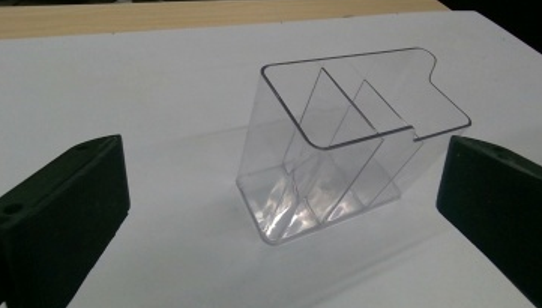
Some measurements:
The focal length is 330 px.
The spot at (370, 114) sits 223mm from the camera.
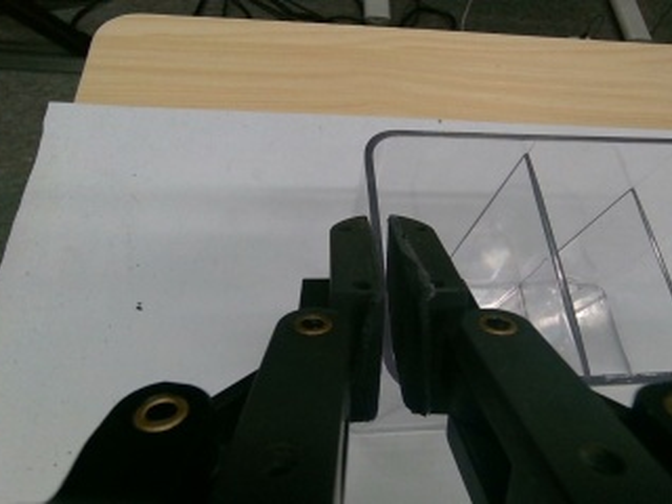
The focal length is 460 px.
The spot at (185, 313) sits 190mm from the camera.
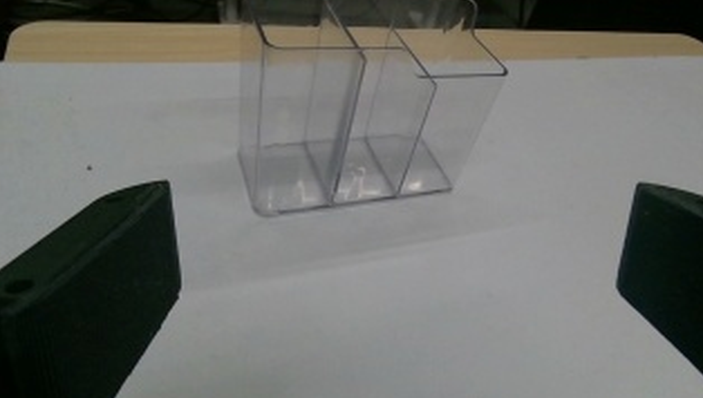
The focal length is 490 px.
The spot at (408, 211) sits 290mm from the camera.
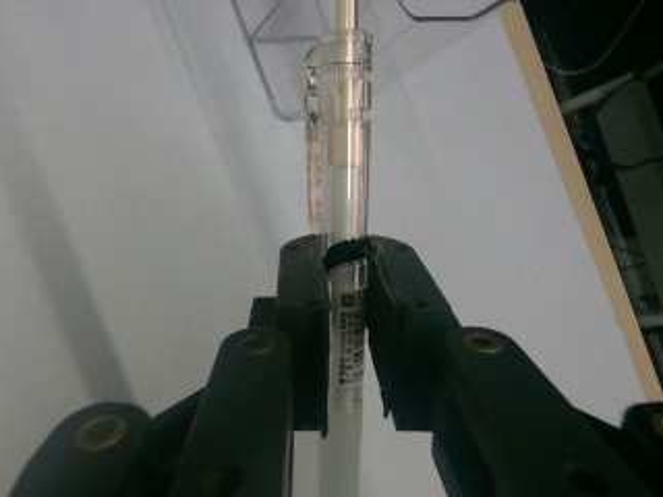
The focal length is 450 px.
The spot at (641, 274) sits 1806mm from the camera.
